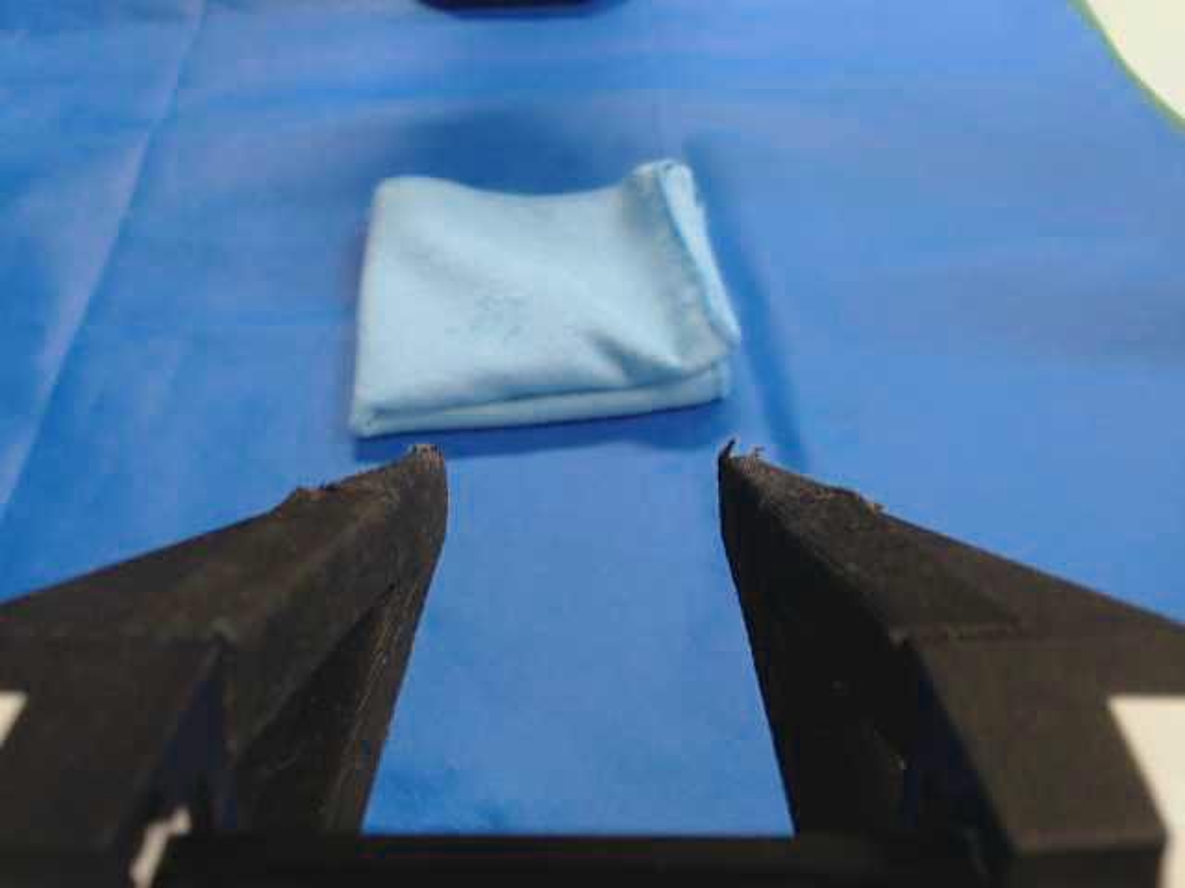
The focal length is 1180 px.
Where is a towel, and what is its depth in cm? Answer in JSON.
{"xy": [511, 309], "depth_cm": 45.7}
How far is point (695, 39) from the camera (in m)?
0.669
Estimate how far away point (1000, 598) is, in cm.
10.2
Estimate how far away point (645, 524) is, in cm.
40.2
